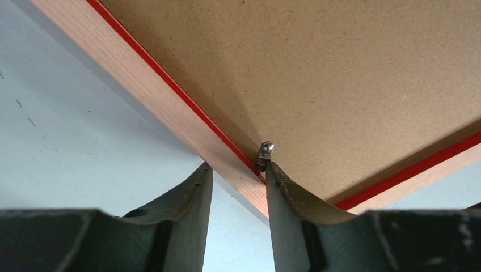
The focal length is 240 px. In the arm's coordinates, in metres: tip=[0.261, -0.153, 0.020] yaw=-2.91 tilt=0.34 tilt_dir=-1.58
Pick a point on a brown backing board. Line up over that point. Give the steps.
Brown backing board: at (340, 79)
Where the gripper would land: (239, 167)
Gap right in the image: about 0.056 m
Gap up in the image: about 0.051 m
Image right, in the arm's axes = (cos(yaw), sin(yaw)) = (cos(-2.91), sin(-2.91)) = (-0.973, -0.230)
Image up, in the arm's axes = (-sin(yaw), cos(yaw)) = (0.230, -0.973)
Move = gap right * image right + gap up * image up = 0.056 * (-0.973, -0.230) + 0.051 * (0.230, -0.973) = (-0.043, -0.063) m
Goal = tip + move = (0.261, -0.153) + (-0.043, -0.063) = (0.218, -0.216) m
Length of the move = sqrt((-0.043)^2 + (-0.063)^2) = 0.076 m
Lined up before the move (within 0.02 m)? 0.076 >= 0.02, so no
